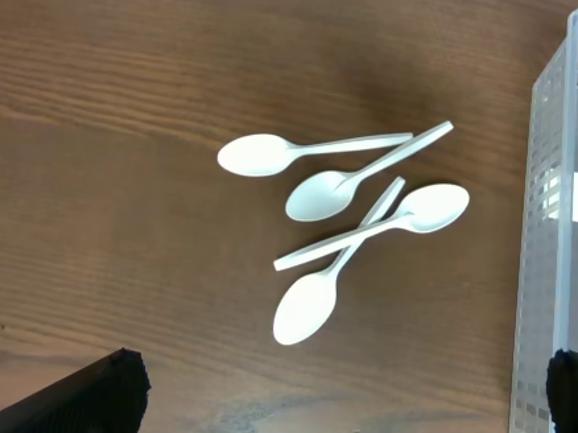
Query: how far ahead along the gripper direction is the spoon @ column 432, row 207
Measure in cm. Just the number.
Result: 25.6
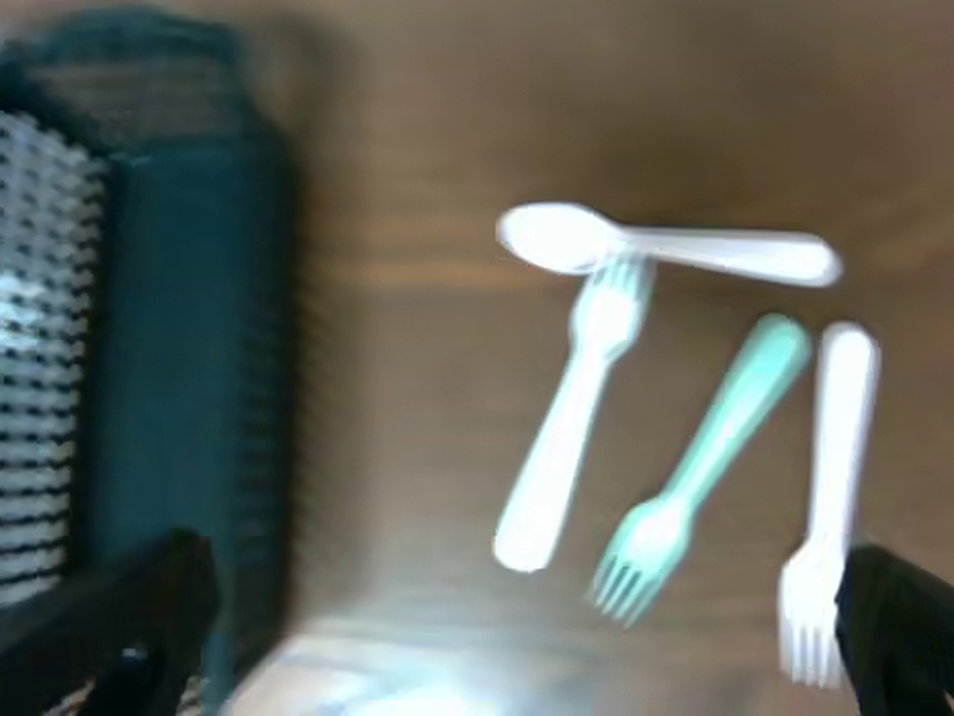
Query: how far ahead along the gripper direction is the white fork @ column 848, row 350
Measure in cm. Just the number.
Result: 21.7
